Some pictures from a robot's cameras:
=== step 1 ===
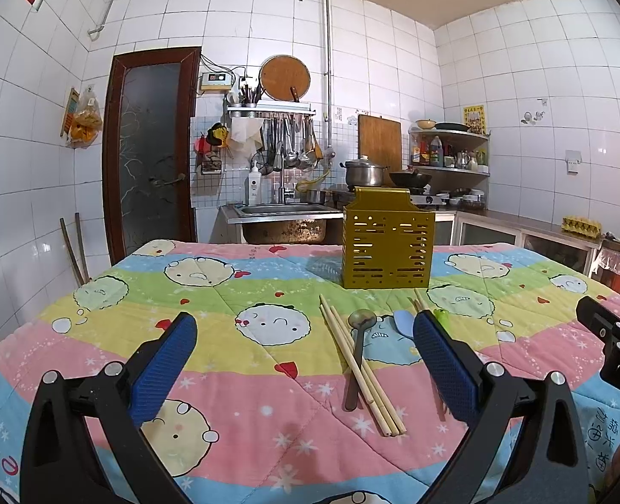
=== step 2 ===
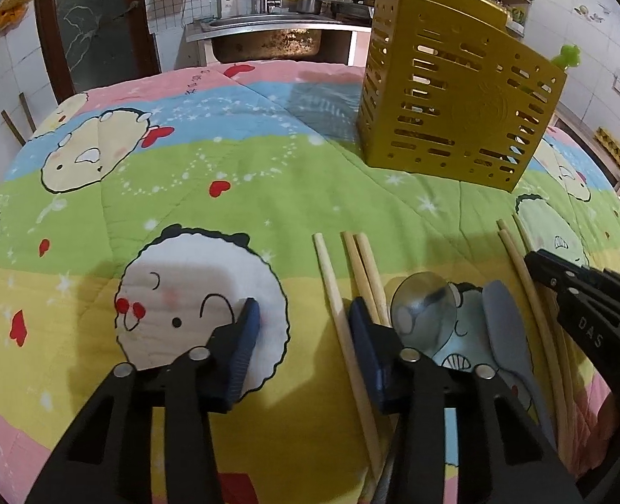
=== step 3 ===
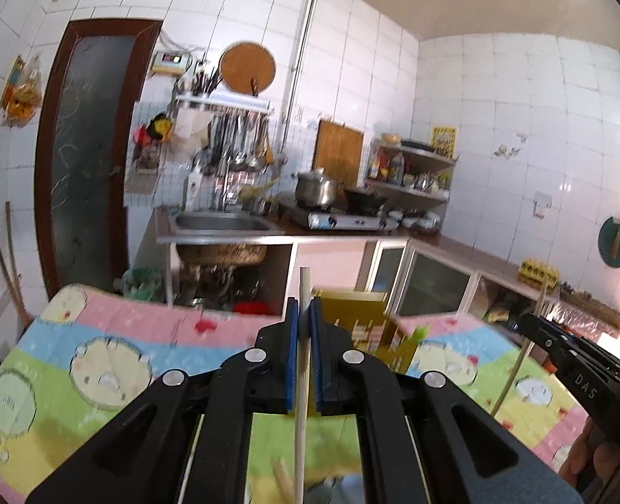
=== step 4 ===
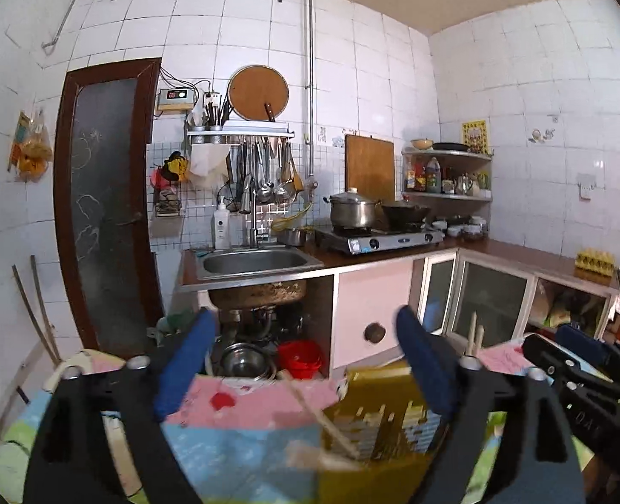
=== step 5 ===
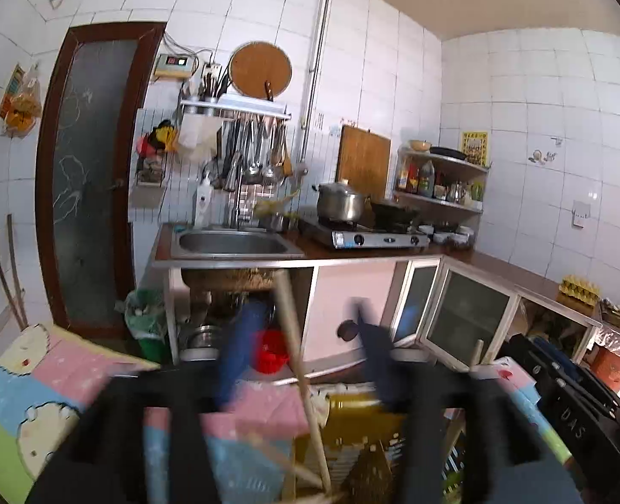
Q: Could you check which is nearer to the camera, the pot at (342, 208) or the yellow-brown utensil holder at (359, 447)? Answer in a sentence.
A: I'd say the yellow-brown utensil holder.
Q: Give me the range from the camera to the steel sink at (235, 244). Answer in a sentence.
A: Its depth is about 1.085 meters.
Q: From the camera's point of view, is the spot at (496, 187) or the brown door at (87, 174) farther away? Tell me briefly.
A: The spot at (496, 187), by depth.
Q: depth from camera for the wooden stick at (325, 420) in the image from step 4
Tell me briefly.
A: 0.214 meters.
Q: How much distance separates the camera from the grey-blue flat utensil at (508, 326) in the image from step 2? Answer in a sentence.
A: The grey-blue flat utensil at (508, 326) in the image from step 2 sits about 0.111 meters away.
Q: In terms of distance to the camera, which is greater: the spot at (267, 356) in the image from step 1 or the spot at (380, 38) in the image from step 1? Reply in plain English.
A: The spot at (380, 38) in the image from step 1, by depth.
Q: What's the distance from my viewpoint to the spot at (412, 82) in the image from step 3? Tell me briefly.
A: 2.063 meters or so.
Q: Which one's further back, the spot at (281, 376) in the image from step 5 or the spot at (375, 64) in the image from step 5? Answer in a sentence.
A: The spot at (375, 64) in the image from step 5 is more distant.
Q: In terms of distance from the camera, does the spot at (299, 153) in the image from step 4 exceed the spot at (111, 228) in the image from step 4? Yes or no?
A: yes
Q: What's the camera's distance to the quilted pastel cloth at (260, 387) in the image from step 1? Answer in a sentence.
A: It's 0.211 meters away.
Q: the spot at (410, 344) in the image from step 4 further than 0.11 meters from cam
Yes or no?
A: no
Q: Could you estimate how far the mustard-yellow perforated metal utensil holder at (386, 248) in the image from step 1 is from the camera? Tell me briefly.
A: Roughly 0.412 meters.
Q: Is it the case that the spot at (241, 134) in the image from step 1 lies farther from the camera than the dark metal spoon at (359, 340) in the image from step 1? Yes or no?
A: yes
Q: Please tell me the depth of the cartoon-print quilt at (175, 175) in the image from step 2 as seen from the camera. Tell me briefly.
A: Close to 0.163 meters.
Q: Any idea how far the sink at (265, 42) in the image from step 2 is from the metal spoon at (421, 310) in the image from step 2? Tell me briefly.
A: Around 1.017 meters, point to point.
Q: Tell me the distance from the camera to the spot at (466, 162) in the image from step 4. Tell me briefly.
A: 1.738 meters or so.
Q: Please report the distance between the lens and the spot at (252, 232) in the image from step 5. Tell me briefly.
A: Close to 1.291 meters.
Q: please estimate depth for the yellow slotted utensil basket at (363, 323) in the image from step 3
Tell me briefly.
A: 0.360 meters from the camera.
